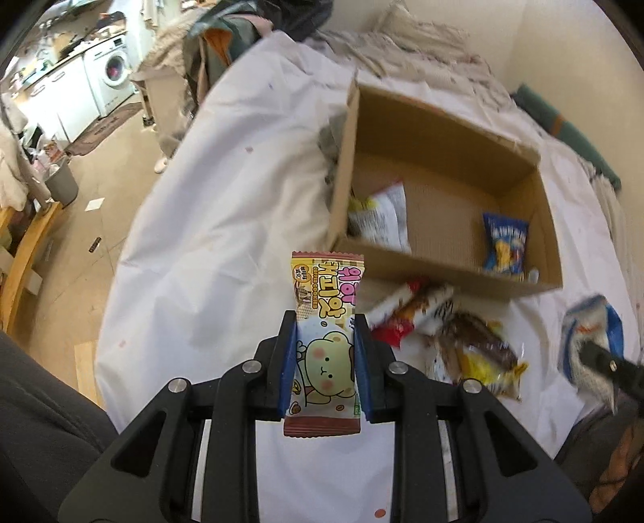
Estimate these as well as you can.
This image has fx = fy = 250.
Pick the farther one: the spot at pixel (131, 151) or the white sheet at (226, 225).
In terms of distance to the camera, between the spot at pixel (131, 151) and the white sheet at (226, 225) the larger belongs to the spot at pixel (131, 151).
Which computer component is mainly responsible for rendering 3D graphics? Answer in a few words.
The graphics card (GPU)
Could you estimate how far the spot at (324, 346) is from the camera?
In camera coordinates, the spot at (324, 346) has a depth of 10.4 centimetres.
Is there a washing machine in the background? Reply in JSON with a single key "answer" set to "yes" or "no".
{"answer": "yes"}
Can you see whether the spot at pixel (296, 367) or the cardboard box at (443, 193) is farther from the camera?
Of the two, the spot at pixel (296, 367) and the cardboard box at (443, 193), the farther is the cardboard box at (443, 193).
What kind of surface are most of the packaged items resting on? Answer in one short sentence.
They are resting on a rumpled white sheet.
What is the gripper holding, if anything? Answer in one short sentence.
It is holding a snack packet with a yellow cartoon character on it.
